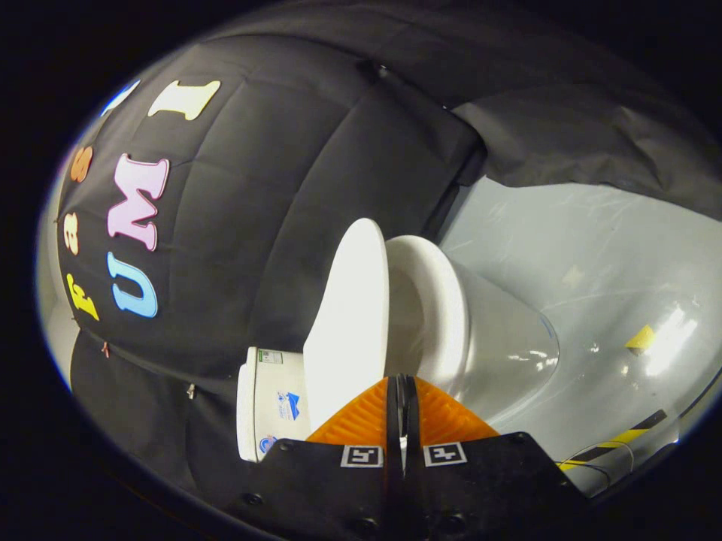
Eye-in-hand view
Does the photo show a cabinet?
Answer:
Nope
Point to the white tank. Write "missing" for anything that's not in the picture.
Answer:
(273, 406)
